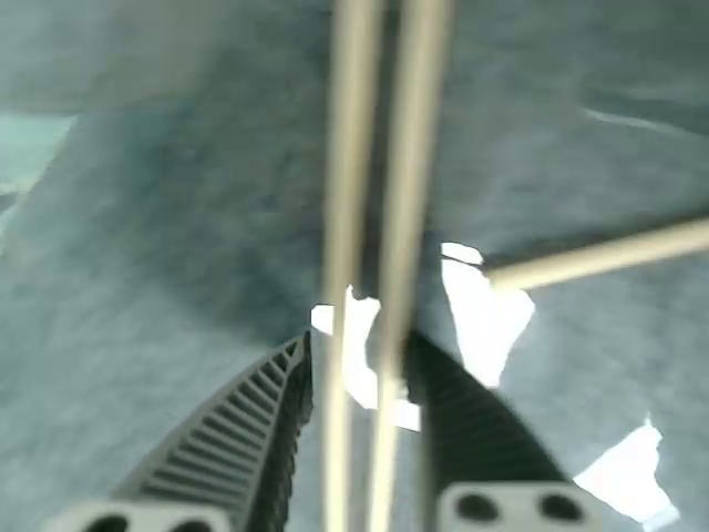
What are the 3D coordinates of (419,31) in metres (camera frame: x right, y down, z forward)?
(0.012, -0.041, 0.088)

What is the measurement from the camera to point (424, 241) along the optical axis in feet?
0.345

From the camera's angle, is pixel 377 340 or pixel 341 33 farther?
pixel 377 340

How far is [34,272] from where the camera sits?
0.338 ft

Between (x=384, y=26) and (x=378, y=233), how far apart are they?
39 mm

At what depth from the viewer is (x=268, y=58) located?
0.089 m

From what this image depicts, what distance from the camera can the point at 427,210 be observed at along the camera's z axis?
0.335ft

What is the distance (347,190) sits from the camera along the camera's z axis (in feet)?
0.326

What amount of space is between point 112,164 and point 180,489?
0.060m

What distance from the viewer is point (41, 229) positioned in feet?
0.327

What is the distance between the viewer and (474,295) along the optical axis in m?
0.111

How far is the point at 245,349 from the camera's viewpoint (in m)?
0.114

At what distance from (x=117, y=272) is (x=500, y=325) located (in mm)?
84

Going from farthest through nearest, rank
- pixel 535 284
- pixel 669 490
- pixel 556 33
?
pixel 669 490 > pixel 535 284 > pixel 556 33

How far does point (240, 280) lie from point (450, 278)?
45 millimetres

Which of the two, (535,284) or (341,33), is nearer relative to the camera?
(341,33)

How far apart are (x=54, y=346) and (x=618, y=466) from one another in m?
0.142

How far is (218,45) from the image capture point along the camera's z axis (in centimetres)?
8.8

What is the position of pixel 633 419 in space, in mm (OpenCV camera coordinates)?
(71, 39, 127)

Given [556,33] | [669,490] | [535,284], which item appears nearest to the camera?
[556,33]

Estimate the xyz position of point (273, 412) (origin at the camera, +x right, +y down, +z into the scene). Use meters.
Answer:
(-0.015, 0.028, 0.097)

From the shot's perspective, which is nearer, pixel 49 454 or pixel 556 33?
pixel 556 33

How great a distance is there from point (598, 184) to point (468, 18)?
0.042 meters
